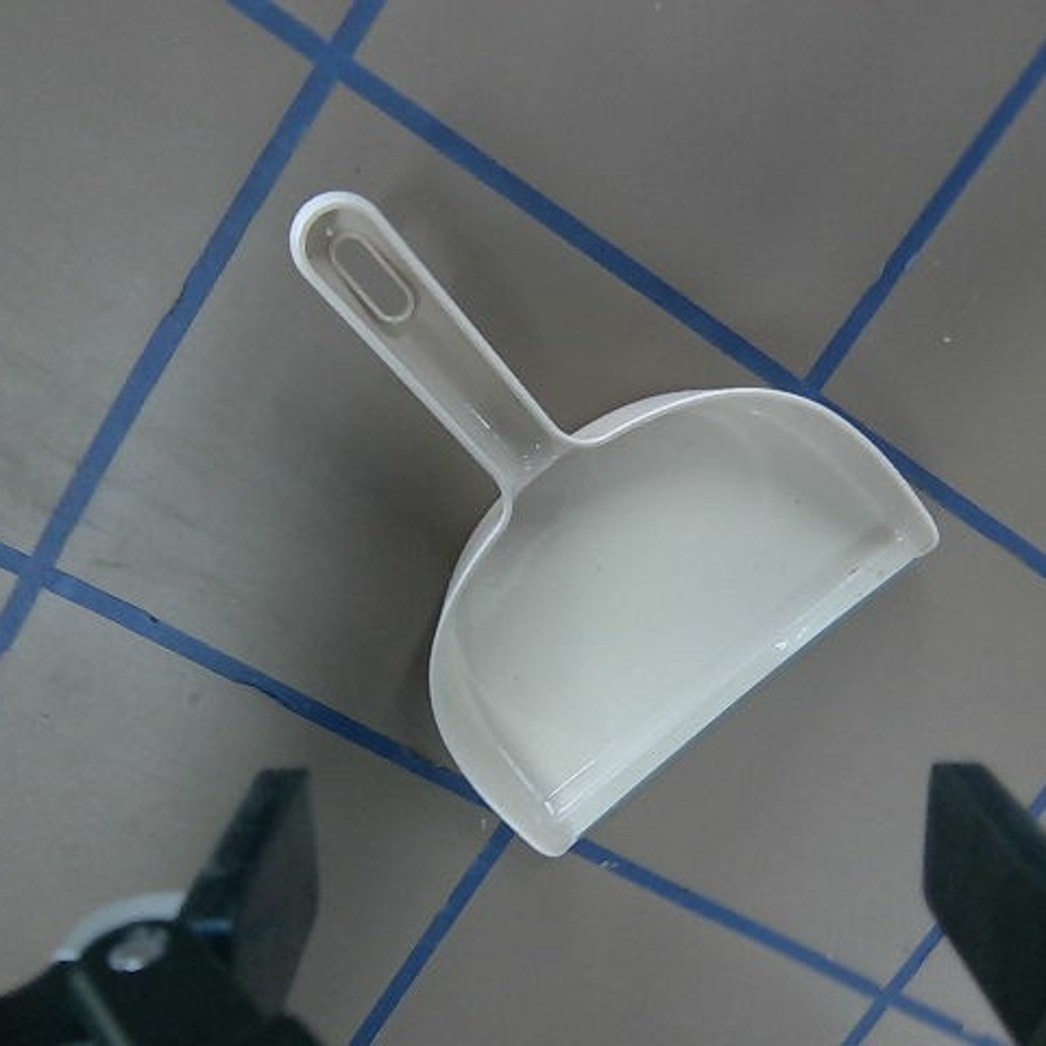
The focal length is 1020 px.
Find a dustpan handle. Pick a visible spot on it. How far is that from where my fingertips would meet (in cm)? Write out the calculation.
Where the fingertips would meet: at (618, 769), depth ≈ 15.9 cm
Dustpan handle: at (349, 251), depth ≈ 39.5 cm
Ahead = object depth - fingertip depth = 39.5 - 15.9 = 23.6 cm
Right of the fingertips ≈ -8.7 cm
Down from the fingertips ≈ -14.4 cm
Distance = √(ahead² + right² + down²) = √(23.6² + (-8.7)² + (-14.4)²) = 29.0 cm
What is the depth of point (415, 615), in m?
0.440
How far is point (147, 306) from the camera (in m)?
0.390
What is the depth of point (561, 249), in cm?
40.7
